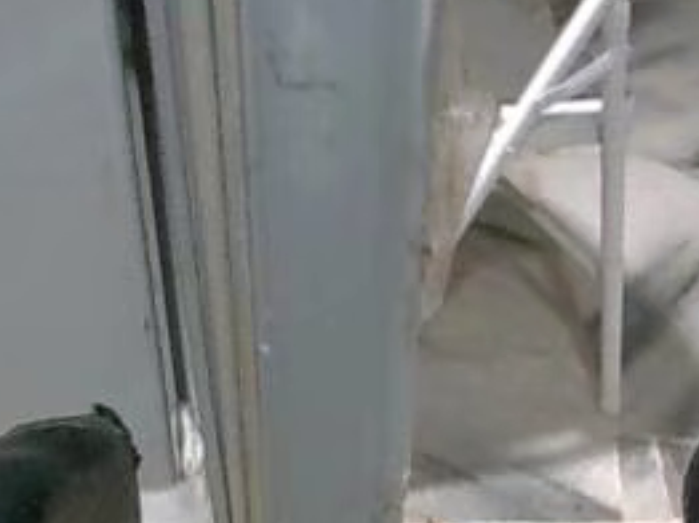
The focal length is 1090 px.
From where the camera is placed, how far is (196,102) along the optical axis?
12.3 centimetres

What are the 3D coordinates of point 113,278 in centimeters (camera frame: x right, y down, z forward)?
(-3.2, 0.3, 14.9)

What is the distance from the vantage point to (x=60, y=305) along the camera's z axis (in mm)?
149

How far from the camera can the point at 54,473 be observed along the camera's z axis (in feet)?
0.277

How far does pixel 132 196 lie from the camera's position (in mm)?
135

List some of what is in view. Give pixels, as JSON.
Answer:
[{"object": "tall grey metal fridge door", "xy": [321, 308]}]

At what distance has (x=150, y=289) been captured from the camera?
0.142 metres

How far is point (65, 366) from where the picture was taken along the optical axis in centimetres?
15.2

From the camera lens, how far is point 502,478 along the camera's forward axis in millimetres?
1140

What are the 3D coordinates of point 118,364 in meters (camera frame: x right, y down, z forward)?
(-0.032, 0.015, 0.153)

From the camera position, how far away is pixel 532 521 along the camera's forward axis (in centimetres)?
108.9
